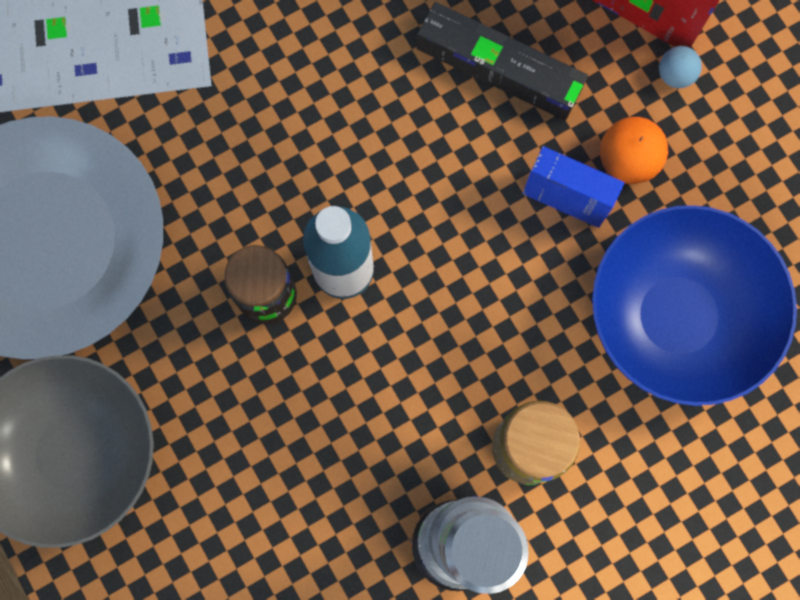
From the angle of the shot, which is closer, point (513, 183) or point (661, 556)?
point (661, 556)

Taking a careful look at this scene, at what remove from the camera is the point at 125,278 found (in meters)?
1.16

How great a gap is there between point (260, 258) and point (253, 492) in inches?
9.30

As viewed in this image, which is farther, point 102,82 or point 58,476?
point 102,82

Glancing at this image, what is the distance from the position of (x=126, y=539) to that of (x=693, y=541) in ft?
1.81

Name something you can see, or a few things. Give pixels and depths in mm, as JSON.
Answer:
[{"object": "jar", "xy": [536, 443], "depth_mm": 1021}, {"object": "bottle", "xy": [339, 252], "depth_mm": 1019}]

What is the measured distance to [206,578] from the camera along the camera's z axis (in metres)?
1.11

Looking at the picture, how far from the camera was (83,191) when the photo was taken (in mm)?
1186

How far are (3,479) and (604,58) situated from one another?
745 mm

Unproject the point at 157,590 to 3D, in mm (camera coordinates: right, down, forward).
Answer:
(-235, 281, 1113)

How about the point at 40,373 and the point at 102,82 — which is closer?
the point at 40,373

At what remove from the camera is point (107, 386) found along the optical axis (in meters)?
1.13

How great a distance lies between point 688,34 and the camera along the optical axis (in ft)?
3.87

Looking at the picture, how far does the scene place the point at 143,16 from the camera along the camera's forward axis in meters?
1.23

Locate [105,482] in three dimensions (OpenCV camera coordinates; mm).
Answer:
(-289, 179, 1128)

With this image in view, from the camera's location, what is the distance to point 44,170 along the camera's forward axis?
1189mm

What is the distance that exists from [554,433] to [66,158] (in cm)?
57.3

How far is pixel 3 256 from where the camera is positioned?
1.17 metres
